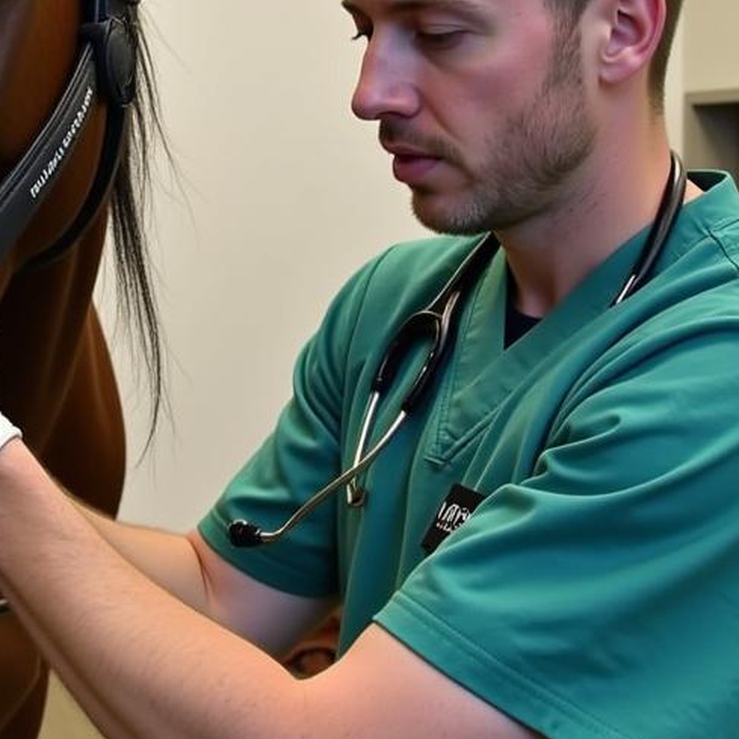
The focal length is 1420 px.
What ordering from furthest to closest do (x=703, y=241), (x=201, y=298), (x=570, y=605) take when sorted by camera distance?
(x=201, y=298)
(x=703, y=241)
(x=570, y=605)

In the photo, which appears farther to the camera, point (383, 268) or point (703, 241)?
point (383, 268)

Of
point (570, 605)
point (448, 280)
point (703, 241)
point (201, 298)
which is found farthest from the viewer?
point (201, 298)

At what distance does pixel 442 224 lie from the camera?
3.46 ft

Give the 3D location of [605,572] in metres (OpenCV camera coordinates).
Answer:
(0.14, 0.12, 0.88)

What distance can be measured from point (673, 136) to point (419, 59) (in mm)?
4297

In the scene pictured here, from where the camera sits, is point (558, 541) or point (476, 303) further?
point (476, 303)

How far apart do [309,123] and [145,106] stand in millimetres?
3297

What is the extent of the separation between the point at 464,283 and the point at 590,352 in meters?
0.24

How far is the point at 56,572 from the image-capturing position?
0.84m

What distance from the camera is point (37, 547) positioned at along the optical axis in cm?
85

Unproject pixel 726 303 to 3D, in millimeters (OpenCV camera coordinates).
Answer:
(229, -44, 945)

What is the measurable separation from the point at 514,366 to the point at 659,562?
0.83ft

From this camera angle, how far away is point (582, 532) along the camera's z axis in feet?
2.91

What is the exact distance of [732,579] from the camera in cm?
89

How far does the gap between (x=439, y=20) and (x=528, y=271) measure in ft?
0.77

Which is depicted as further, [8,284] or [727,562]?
[8,284]

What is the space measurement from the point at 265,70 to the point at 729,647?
3.87 m

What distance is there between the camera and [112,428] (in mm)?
1741

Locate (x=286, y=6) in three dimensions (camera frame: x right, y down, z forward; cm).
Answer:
(-27, -118, 453)

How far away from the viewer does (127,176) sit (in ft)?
4.36

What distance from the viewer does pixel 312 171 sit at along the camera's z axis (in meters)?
4.64

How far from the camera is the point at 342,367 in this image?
1.34 meters
